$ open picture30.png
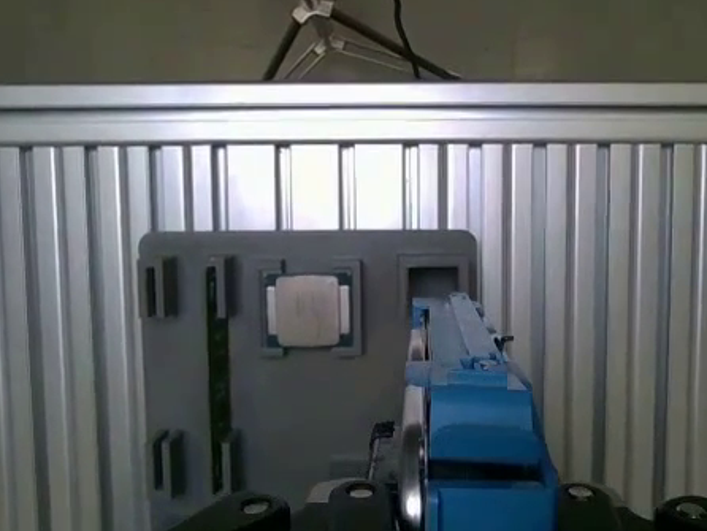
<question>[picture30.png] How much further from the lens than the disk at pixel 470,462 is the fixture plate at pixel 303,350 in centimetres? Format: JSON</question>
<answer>{"result_cm": 27.3}</answer>
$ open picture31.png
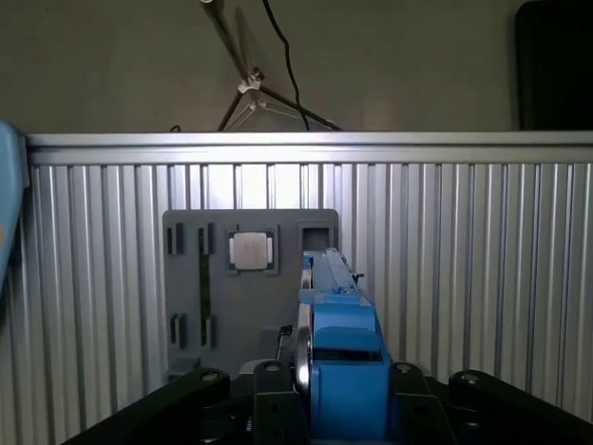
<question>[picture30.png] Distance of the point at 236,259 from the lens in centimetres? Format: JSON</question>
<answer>{"result_cm": 38.6}</answer>
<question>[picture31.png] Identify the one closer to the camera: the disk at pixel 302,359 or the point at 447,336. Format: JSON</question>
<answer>{"result": "disk at pixel 302,359"}</answer>
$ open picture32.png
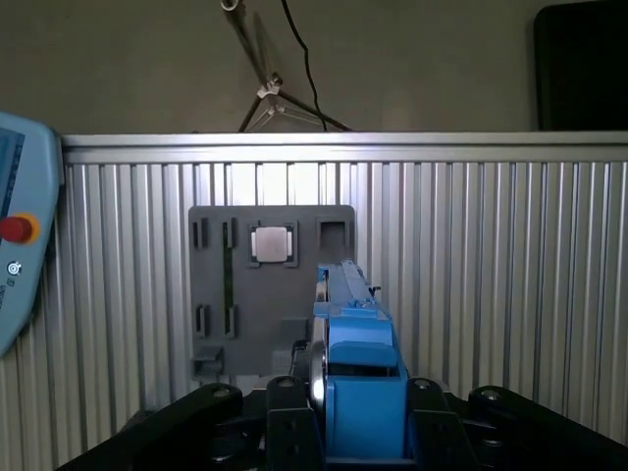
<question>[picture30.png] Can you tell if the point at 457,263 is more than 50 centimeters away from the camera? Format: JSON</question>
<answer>{"result": false}</answer>
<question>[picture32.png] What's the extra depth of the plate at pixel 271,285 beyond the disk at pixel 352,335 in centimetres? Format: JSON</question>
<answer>{"result_cm": 36.6}</answer>
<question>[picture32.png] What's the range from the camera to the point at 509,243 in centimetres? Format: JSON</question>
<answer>{"result_cm": 49.2}</answer>
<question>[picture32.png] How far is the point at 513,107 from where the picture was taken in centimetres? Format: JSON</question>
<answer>{"result_cm": 126.9}</answer>
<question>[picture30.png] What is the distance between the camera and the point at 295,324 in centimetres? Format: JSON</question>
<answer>{"result_cm": 37.5}</answer>
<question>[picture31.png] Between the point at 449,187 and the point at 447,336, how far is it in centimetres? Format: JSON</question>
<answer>{"result_cm": 17.9}</answer>
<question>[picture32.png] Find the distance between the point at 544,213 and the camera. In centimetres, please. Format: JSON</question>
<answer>{"result_cm": 49.0}</answer>
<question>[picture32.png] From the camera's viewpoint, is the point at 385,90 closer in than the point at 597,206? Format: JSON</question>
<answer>{"result": false}</answer>
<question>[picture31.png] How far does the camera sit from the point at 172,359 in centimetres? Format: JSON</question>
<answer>{"result_cm": 44.4}</answer>
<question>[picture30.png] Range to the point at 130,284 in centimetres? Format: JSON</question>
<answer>{"result_cm": 40.3}</answer>
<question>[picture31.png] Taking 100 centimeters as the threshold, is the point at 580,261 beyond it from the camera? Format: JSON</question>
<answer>{"result": false}</answer>
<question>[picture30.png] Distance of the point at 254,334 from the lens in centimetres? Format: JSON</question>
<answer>{"result_cm": 38.9}</answer>
